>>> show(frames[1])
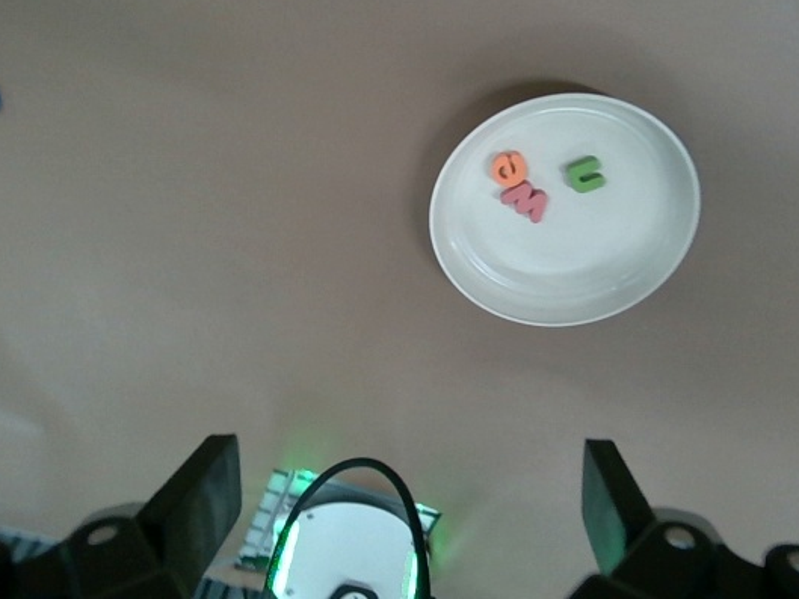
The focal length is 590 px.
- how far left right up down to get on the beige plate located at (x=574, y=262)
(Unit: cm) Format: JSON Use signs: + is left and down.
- {"left_cm": -11.1, "down_cm": -0.5}
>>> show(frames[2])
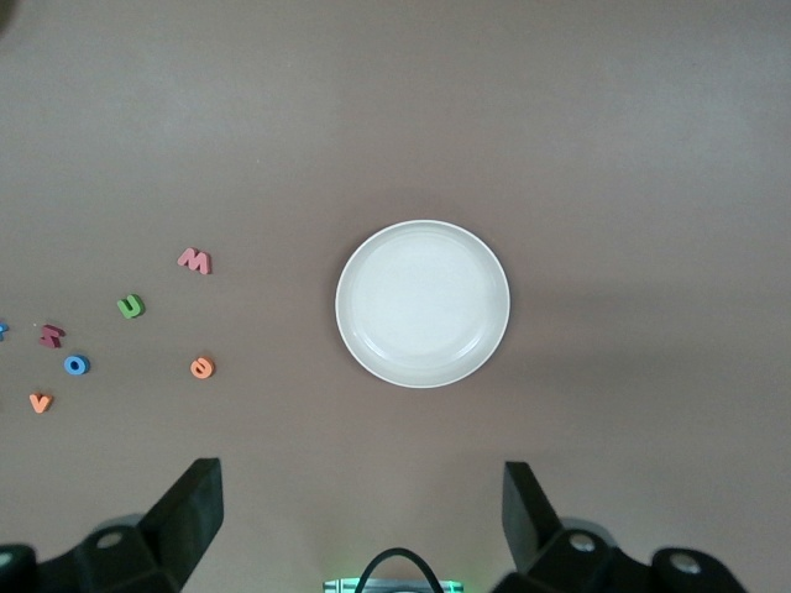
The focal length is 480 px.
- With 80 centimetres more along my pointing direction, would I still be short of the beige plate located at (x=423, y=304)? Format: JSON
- {"estimate": false}
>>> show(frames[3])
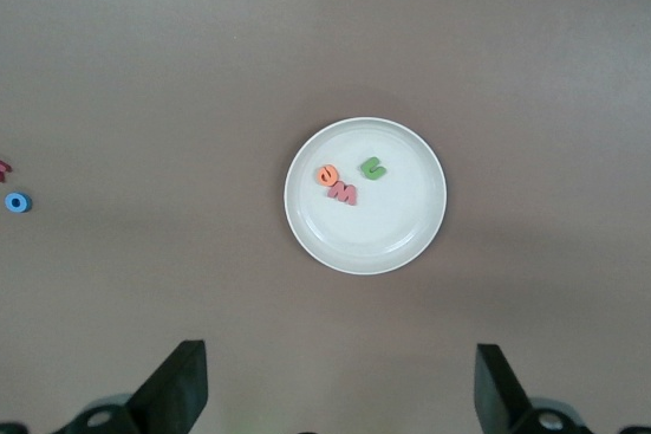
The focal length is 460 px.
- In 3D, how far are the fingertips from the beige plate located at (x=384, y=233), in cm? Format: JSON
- {"estimate_cm": 42.8}
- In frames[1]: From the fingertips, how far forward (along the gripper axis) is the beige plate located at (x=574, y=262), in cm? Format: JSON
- {"estimate_cm": 31.3}
